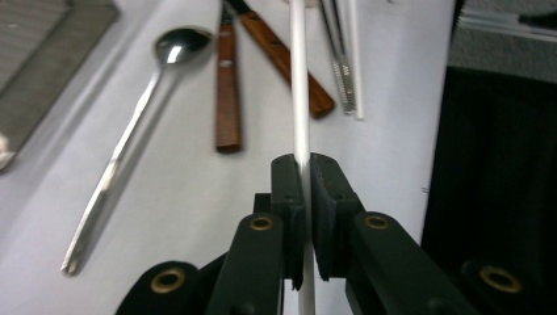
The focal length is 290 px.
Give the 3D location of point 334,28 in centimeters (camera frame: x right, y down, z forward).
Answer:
(4.0, -9.4, 20.6)

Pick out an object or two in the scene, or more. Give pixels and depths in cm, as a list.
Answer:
- steel spoon (141, 99): 19.3 cm
- white chopstick (298, 79): 10.8 cm

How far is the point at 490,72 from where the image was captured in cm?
35.6

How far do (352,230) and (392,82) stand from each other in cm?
14.4

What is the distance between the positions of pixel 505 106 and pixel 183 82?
27.9 cm

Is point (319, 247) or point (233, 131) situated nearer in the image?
point (319, 247)

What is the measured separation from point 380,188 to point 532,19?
4.246 ft

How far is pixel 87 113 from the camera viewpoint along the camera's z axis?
0.192 metres

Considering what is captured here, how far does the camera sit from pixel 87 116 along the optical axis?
0.191 metres

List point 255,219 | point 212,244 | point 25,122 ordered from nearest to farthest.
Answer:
point 255,219 → point 212,244 → point 25,122

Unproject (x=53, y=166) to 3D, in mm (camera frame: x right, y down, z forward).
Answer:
(-142, 5, 178)

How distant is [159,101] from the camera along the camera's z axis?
0.192 meters

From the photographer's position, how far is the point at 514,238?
195 mm

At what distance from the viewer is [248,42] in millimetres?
206

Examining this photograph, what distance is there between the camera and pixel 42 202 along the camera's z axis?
16.9 centimetres

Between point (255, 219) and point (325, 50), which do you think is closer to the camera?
point (255, 219)

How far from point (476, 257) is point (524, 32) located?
3.852ft

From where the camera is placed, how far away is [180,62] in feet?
0.635
